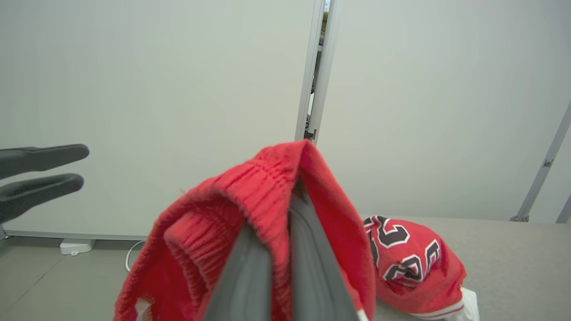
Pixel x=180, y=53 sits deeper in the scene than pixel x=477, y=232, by 11.8 centimetres.
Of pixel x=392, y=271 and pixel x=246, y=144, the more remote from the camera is pixel x=246, y=144.
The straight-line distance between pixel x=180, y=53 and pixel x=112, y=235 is 64.8 centimetres.
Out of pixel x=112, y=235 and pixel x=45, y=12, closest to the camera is pixel x=45, y=12.
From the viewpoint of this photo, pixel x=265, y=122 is 68.5 centimetres away.
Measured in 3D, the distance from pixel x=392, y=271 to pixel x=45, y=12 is 91.7 centimetres.
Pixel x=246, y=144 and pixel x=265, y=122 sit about 9.3 centimetres from each other.
